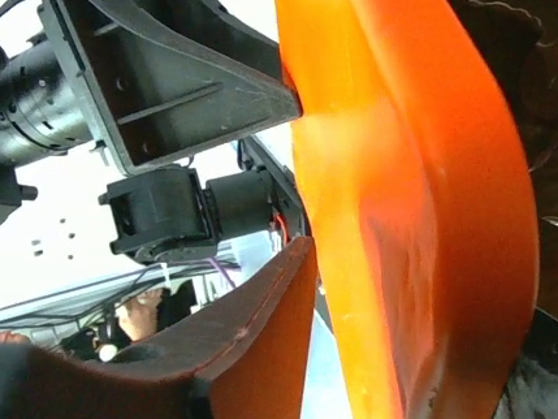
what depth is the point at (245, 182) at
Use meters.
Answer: 0.559 meters
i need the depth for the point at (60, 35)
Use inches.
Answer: 10.4 inches
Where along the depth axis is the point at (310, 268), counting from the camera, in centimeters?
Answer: 13.6 centimeters
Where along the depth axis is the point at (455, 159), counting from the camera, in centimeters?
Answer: 7.3 centimeters
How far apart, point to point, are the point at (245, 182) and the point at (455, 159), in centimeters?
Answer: 49.0 centimeters
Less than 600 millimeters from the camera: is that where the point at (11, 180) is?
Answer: Yes
